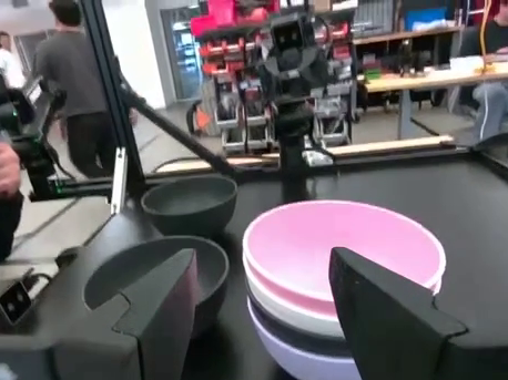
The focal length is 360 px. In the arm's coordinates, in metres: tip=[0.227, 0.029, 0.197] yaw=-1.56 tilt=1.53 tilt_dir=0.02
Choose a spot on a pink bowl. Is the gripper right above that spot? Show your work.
Pink bowl: pixel (294, 234)
Spot straight below the gripper: below the image
Offset right in the image: about 0.035 m
Offset up in the image: about 0.211 m
Image right, in the arm's axes = (cos(yaw), sin(yaw)) = (cos(-1.56), sin(-1.56)) = (0.011, -1.000)
Image up, in the arm's axes = (-sin(yaw), cos(yaw)) = (1.000, 0.011)
Move = offset right * image right + offset up * image up = 0.035 * (0.011, -1.000) + 0.211 * (1.000, 0.011) = (0.211, -0.033) m
Goal = tip + move = (0.227, 0.029) + (0.211, -0.033) = (0.438, -0.004) m
Distance to move = sqrt(0.211^2 + (-0.033)^2) = 0.214 m
Lined up (within 0.02 m)? 0.214 >= 0.02, so no
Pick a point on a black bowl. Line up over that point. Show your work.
Black bowl: pixel (193, 214)
Spot straight below the gripper: below the image
Offset right in the image: about -0.080 m
Offset up in the image: about 0.353 m
Image right, in the arm's axes = (cos(yaw), sin(yaw)) = (cos(-1.56), sin(-1.56)) = (0.011, -1.000)
Image up, in the arm's axes = (-sin(yaw), cos(yaw)) = (1.000, 0.011)
Move = offset right * image right + offset up * image up = -0.080 * (0.011, -1.000) + 0.353 * (1.000, 0.011) = (0.352, 0.084) m
Goal = tip + move = (0.227, 0.029) + (0.352, 0.084) = (0.579, 0.113) m
Distance to move = sqrt(0.352^2 + 0.084^2) = 0.362 m
Lined up already (within 0.02 m)? 0.362 >= 0.02, so no
